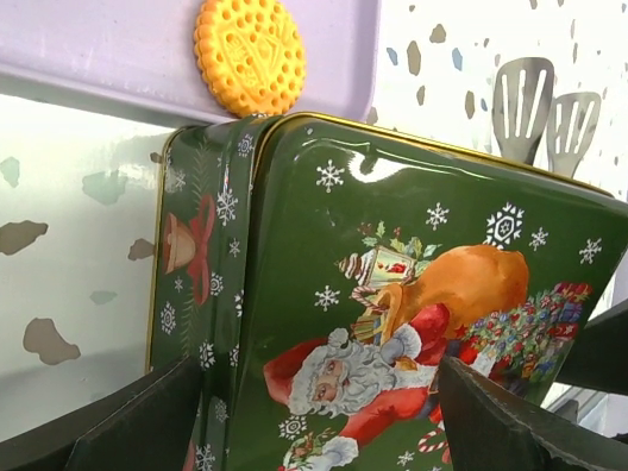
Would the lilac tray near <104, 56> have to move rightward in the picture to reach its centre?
yes
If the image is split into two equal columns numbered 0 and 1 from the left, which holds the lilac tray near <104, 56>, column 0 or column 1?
column 0
